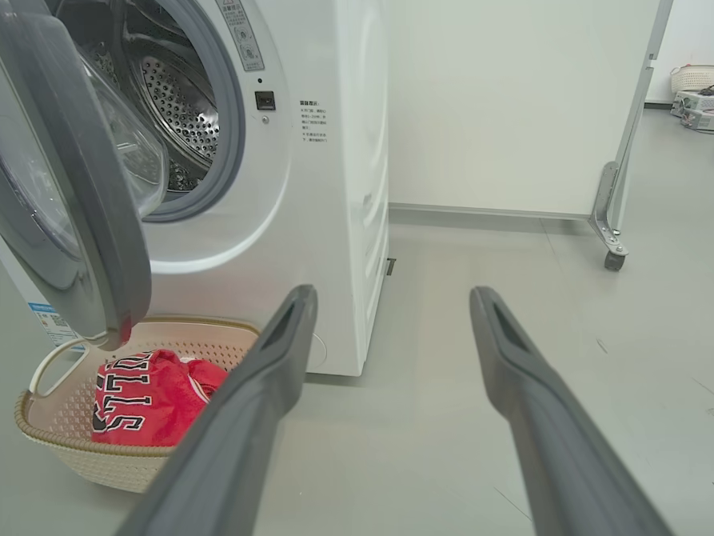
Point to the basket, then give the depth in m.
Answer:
[107, 454], 0.442 m

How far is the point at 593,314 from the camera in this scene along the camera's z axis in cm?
79.5

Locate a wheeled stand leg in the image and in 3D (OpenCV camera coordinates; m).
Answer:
(610, 214), at (0.698, -0.148, 1.045)

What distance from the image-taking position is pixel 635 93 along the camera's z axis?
914 millimetres

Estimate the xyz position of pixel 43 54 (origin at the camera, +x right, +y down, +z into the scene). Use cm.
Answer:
(-18.0, -12.3, 23.4)

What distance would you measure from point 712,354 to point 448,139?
2.461 feet

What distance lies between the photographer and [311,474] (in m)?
0.533

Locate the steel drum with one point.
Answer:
(170, 110)

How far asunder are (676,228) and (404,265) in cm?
84.0

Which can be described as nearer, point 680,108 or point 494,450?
point 494,450

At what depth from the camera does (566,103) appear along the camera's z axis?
3.135ft

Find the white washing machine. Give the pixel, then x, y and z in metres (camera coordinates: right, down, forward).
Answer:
[338, 174], at (-0.022, -0.111, 0.477)

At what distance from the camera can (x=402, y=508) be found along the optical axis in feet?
1.587

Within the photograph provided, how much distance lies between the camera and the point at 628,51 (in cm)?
88.0

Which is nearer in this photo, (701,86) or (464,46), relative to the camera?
(464,46)

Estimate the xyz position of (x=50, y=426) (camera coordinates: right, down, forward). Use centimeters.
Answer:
(-39.6, 20.4, 50.1)

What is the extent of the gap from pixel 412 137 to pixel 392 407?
722mm

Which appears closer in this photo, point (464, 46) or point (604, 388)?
point (604, 388)

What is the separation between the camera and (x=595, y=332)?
0.746m

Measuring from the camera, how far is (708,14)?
243.3cm

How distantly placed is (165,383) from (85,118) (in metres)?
0.386
